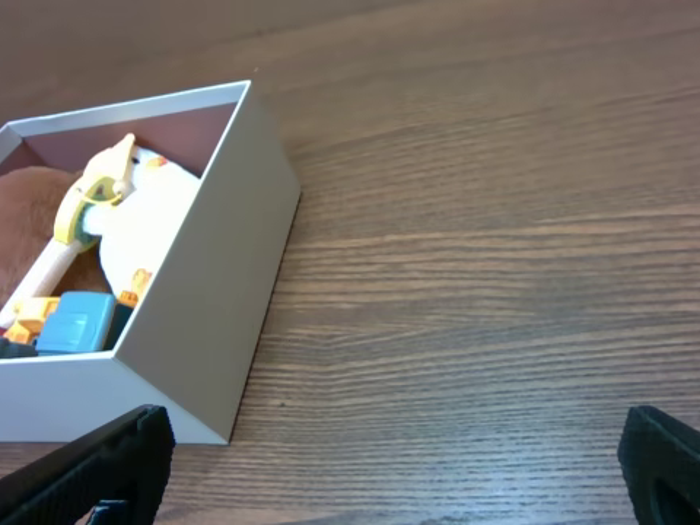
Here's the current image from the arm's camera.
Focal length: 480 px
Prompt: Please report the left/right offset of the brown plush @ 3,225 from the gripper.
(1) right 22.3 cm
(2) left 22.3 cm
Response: 2

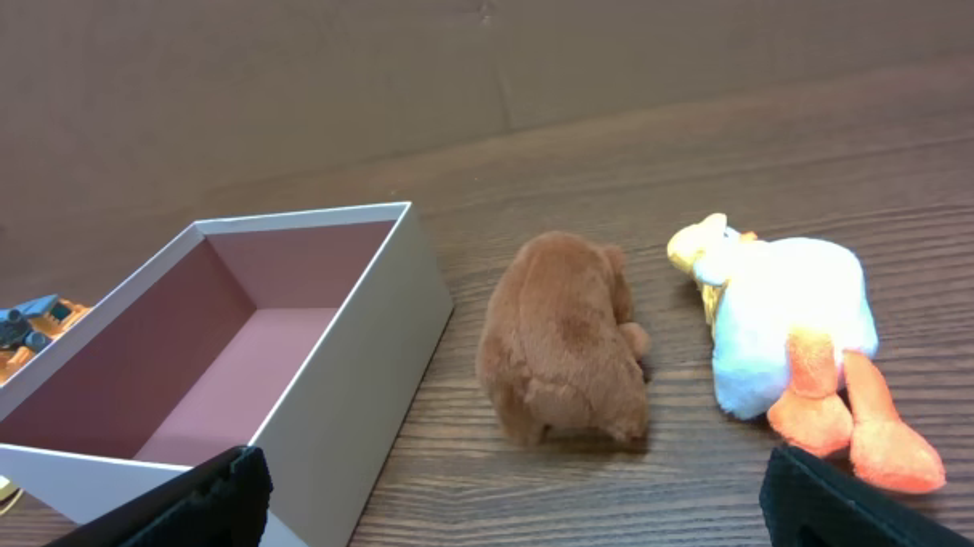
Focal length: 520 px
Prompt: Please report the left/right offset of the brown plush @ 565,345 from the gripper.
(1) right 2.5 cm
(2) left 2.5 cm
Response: 1

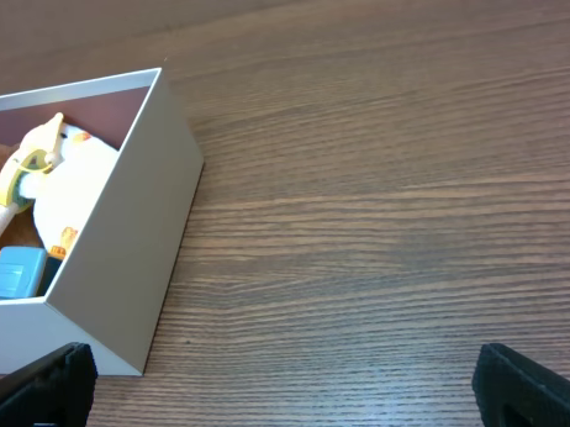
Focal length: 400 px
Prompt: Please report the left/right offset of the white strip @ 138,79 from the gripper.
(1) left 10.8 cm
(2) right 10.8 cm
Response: 1

